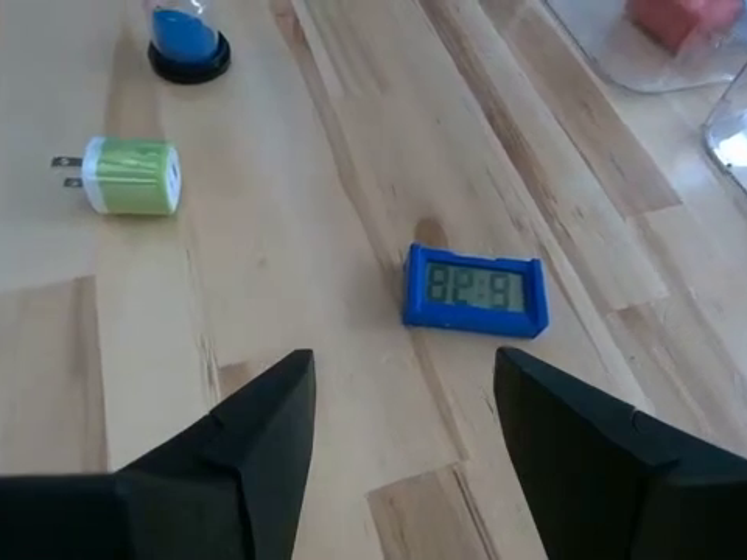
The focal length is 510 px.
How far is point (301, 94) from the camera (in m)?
0.291
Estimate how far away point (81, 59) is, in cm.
28.6
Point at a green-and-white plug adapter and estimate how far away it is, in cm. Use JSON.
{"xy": [126, 176], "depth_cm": 21.6}
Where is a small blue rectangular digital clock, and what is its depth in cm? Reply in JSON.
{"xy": [475, 291], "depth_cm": 22.5}
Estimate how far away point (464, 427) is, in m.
0.206
